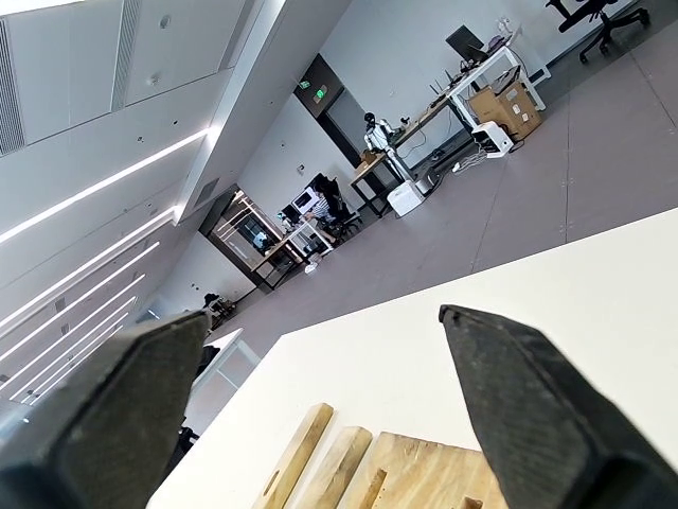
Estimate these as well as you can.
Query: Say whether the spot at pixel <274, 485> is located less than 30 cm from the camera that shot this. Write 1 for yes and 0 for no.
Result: 0
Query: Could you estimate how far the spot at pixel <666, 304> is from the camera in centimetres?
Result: Somewhere near 24.0 cm.
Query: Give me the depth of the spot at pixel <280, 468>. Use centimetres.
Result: The camera is 39.4 cm from the spot at pixel <280, 468>.
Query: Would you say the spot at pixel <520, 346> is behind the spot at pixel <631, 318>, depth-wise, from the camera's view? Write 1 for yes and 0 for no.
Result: 0
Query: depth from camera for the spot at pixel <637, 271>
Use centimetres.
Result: The camera is 27.8 cm from the spot at pixel <637, 271>.
